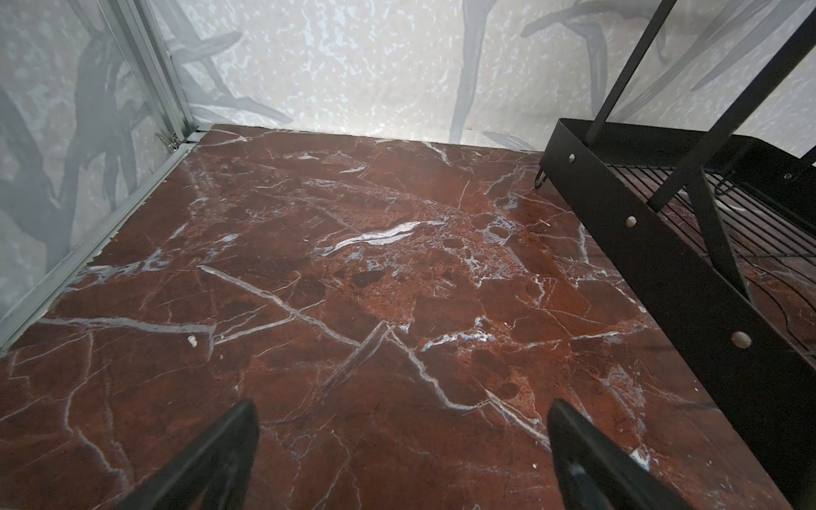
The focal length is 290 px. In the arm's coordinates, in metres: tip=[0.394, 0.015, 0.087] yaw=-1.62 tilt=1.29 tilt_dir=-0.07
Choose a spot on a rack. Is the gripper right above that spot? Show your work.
Rack: pixel (663, 246)
Spot straight below the gripper: (391, 474)
Error right in the picture ≈ 0.176 m
Error up in the picture ≈ 0.110 m
Picture right, in the arm's axes = (cos(yaw), sin(yaw)) = (cos(-1.62), sin(-1.62)) = (-0.049, -0.999)
Picture up, in the arm's axes = (-sin(yaw), cos(yaw)) = (0.999, -0.049)
Move = error right * picture right + error up * picture up = 0.176 * (-0.049, -0.999) + 0.110 * (0.999, -0.049) = (0.101, -0.181) m
Goal = tip + move = (0.394, 0.015) + (0.101, -0.181) = (0.495, -0.166) m
Distance to move = sqrt(0.101^2 + (-0.181)^2) = 0.207 m
Lined up (within 0.02 m)? 0.207 >= 0.02, so no
